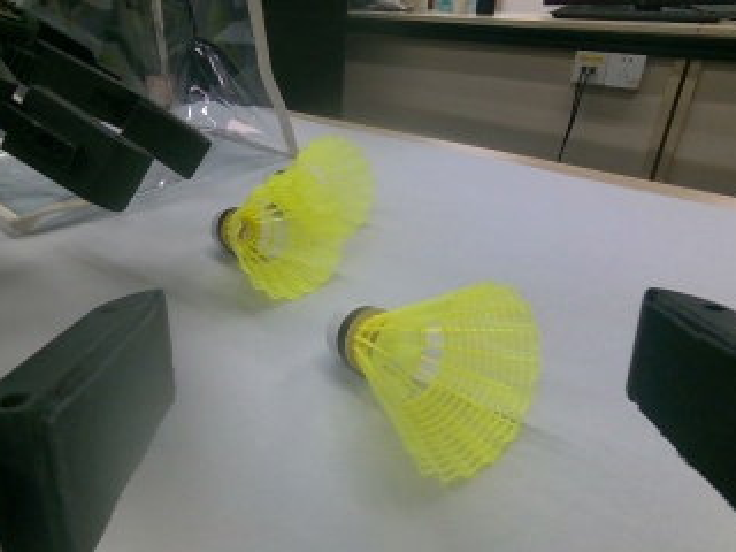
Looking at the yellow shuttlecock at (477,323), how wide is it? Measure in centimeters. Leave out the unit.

5.9

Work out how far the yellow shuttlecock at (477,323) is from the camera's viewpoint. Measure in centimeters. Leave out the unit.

18.1

